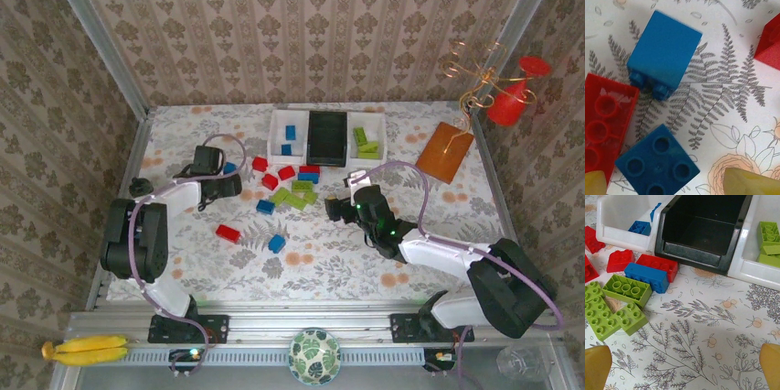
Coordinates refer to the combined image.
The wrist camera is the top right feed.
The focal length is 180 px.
**Question:** Edge to edge, how wide is the blue four-stud brick near x=658, y=167 (meters)?
**Answer:** Around 0.031m across.

**Question:** Estimate depth: the blue four-stud brick near x=658, y=167. Answer in meters.
**Answer:** It's roughly 0.090m from the lens.

**Question:** How far off is the red brick near x=596, y=127 from the blue four-stud brick near x=658, y=167 (meters)?
**Answer:** That's roughly 0.045m.

